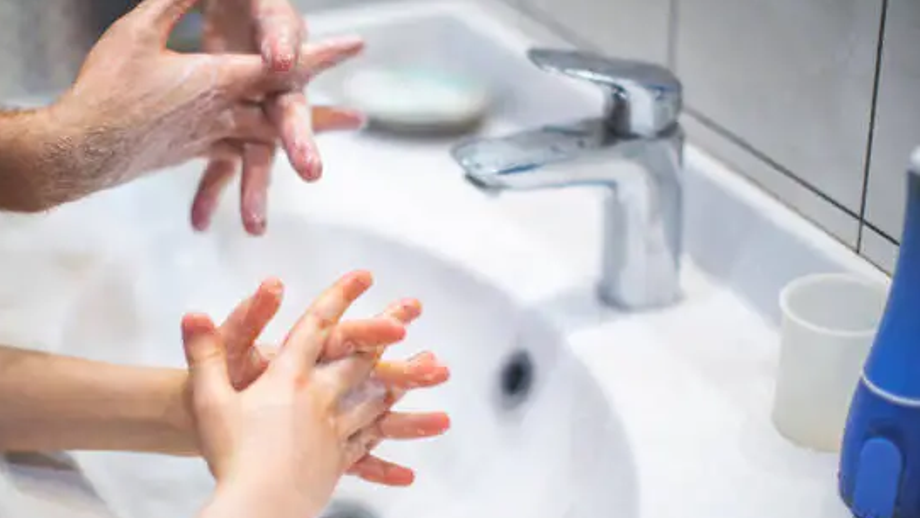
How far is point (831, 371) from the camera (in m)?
0.695
